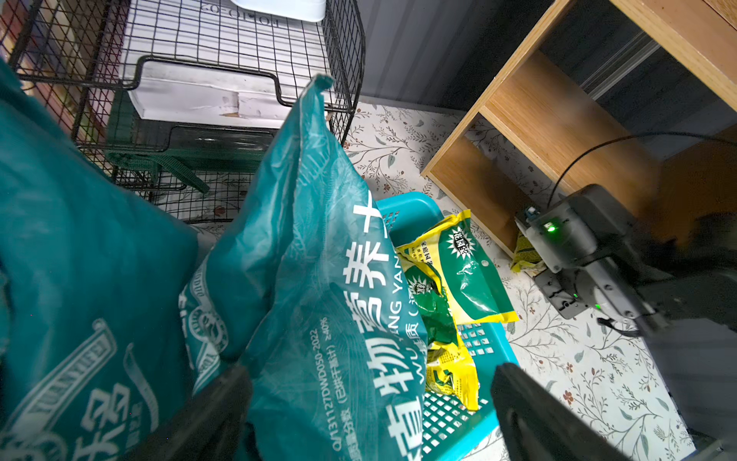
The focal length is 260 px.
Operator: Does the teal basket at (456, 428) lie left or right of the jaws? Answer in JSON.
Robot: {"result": "right"}
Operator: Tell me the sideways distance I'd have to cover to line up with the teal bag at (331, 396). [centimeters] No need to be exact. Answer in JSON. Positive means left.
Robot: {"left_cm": 2}
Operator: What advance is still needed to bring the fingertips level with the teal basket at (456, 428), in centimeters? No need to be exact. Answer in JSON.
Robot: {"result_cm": 9}
